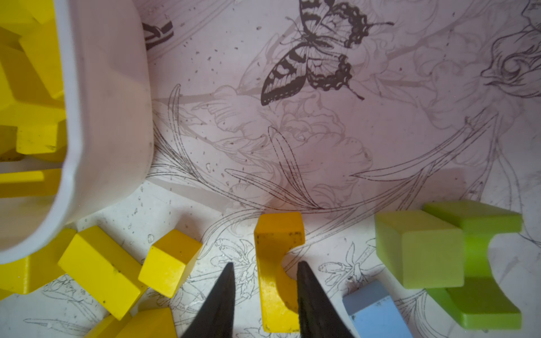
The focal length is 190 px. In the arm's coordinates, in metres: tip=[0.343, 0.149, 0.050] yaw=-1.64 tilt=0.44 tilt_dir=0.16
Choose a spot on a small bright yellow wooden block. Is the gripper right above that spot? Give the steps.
Small bright yellow wooden block: pixel (279, 233)
Going straight down, the gripper lands at: (269, 261)
Gap right in the image ≈ 0.006 m
Gap up in the image ≈ 0.015 m
Image right, in the arm's axes = (cos(yaw), sin(yaw)) = (cos(-1.64), sin(-1.64)) = (-0.069, -0.998)
Image up, in the arm's axes = (-sin(yaw), cos(yaw)) = (0.998, -0.069)
Move = gap right · image right + gap up · image up = 0.006 · (-0.069, -0.998) + 0.015 · (0.998, -0.069) = (0.015, -0.007) m
New position = tip + move = (0.343, 0.149) + (0.015, -0.007) = (0.358, 0.142) m
Length of the move = √(0.015² + (-0.007)²) = 0.017 m
Lined up (within 0.02 m)? 0.017 < 0.02, so yes
